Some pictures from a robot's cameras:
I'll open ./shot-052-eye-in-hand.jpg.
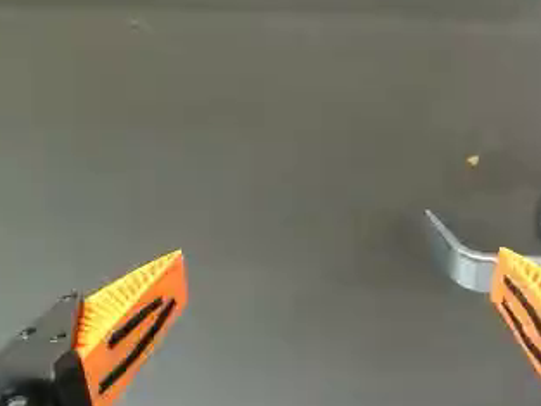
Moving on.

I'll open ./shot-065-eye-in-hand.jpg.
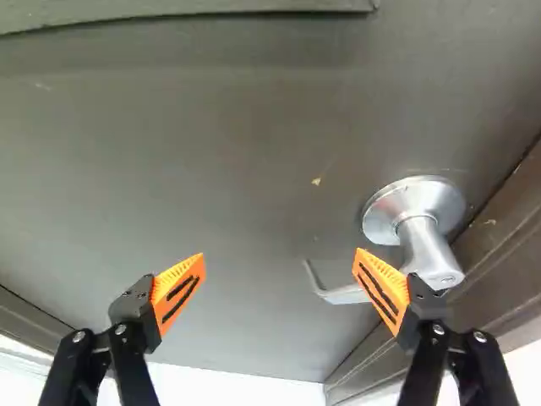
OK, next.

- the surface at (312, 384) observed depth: 31.4 in
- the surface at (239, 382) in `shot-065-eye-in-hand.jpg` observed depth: 31.7 in
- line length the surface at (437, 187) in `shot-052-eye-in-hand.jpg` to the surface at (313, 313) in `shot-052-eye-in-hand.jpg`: 6.0 in
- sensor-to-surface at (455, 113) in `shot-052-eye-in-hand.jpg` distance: 9.2 in
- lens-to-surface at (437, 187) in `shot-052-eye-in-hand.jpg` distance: 10.2 in
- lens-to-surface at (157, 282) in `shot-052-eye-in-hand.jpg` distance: 6.8 in
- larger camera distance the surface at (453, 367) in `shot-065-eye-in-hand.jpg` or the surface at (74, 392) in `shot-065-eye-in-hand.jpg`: The surface at (453, 367) in `shot-065-eye-in-hand.jpg`
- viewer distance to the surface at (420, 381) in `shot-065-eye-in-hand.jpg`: 3.2 in
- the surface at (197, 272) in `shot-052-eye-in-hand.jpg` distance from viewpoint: 14.3 in
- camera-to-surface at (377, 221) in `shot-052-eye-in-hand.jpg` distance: 11.3 in
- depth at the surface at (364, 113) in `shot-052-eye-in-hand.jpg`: 10.0 in
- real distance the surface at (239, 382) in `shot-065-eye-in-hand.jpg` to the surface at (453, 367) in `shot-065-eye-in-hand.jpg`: 37.8 in
